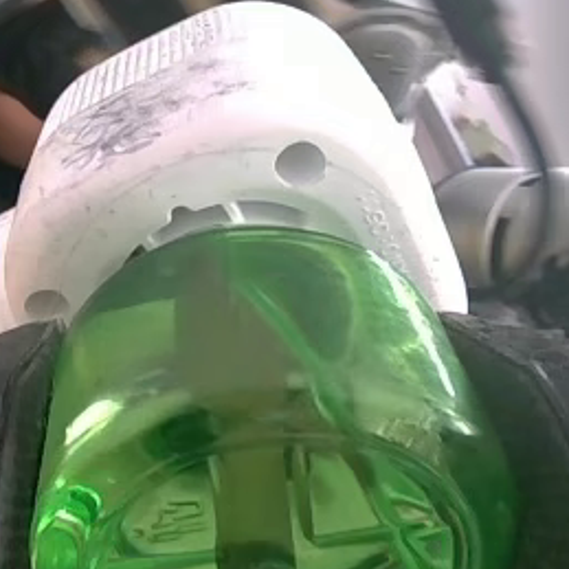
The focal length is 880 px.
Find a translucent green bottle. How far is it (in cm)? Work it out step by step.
Location: (273, 528)
Opposite edges: (46, 438), (511, 505)
Size in pixels = √((511 − 46)² + (505 − 438)²) = 470 px
Real size ≈ 4.0 cm
Distance = focal length × real size ÷ size in pixels = 880 × 4.0 ÷ 470 = 7.5 cm
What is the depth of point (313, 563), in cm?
7.8
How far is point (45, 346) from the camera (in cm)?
8.8
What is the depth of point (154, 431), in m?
0.070
